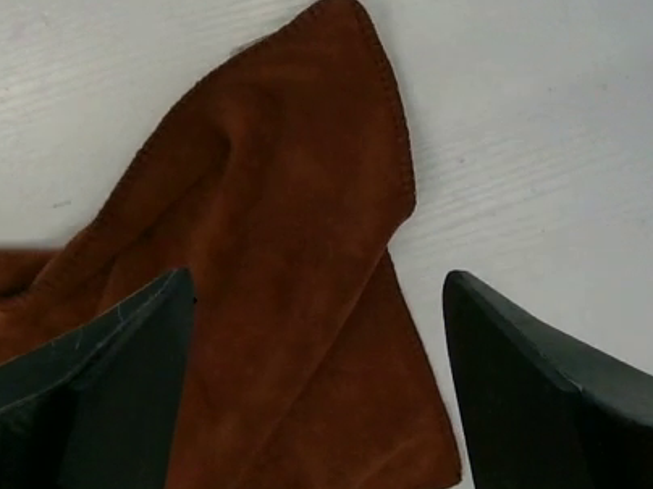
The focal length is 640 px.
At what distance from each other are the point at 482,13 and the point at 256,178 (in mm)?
127

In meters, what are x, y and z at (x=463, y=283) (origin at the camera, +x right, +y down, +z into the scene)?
(0.029, 0.008, 0.136)

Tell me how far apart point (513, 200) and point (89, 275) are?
20.8 cm

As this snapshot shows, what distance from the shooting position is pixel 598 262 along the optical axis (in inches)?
12.64

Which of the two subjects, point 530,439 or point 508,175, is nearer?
point 530,439

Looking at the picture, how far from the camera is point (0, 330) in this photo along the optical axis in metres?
0.317

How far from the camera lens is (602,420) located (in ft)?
0.222

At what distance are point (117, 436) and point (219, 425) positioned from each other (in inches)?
10.10

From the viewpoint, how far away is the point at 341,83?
284 millimetres

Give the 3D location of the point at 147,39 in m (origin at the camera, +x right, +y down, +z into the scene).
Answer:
(-0.081, -0.093, 0.284)

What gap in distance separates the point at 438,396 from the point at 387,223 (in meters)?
0.103

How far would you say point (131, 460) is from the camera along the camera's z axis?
0.103 meters

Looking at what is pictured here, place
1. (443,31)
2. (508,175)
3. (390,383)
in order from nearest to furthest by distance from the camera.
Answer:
(443,31) < (508,175) < (390,383)

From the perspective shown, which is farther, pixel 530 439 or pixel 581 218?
pixel 581 218

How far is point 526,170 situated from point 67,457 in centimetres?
26.8

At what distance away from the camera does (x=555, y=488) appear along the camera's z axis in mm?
81

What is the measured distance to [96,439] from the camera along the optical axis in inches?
3.43

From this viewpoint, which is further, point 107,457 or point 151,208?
point 151,208

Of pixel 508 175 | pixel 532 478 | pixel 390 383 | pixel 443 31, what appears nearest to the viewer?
pixel 532 478

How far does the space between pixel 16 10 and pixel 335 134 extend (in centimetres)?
15.5

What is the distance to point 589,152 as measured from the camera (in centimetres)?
30.3

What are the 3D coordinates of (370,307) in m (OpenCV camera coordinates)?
(0.023, 0.032, 0.326)

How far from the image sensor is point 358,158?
297mm
